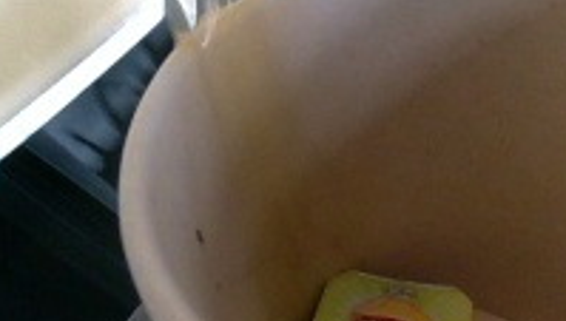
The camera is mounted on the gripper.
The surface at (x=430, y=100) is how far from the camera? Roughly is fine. 10 cm
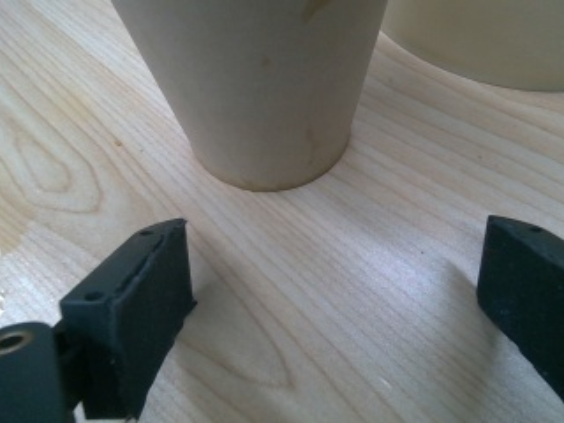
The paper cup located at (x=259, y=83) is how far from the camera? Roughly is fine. 8 cm
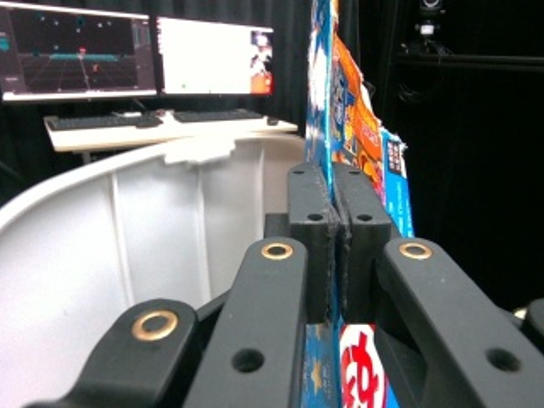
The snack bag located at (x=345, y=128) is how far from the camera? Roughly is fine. 15 cm
